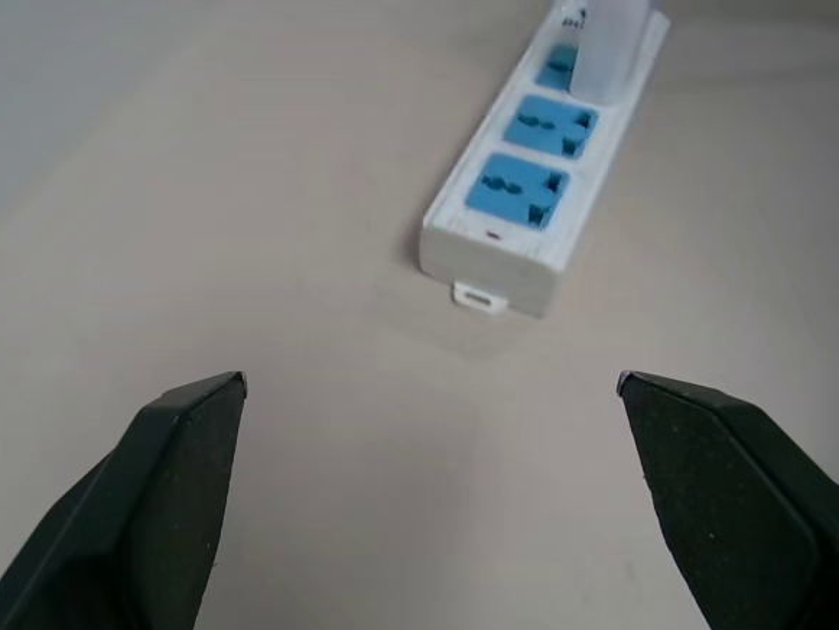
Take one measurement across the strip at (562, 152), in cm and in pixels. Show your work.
Actual size ≈ 5.5 cm
Edges: (485, 118), (608, 172)
Size in pixels = √((608 - 485)² + (172 - 118)²) = 134 px
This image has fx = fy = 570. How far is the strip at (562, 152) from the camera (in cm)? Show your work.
Depth = focal length · actual size / size in pixels = 570 · 5.5 / 134 = 23.4 cm
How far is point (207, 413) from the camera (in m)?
0.082
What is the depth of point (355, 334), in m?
0.230
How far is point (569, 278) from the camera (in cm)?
23.6
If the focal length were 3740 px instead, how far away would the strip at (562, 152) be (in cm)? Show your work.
Depth = focal length · actual size / size in pixels = 3740 · 5.5 / 134 = 153.5 cm
